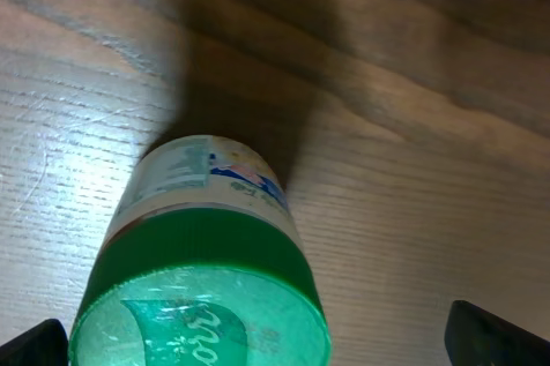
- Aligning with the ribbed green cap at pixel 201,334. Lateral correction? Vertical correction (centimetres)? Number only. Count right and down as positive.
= (-1.0, -0.8)
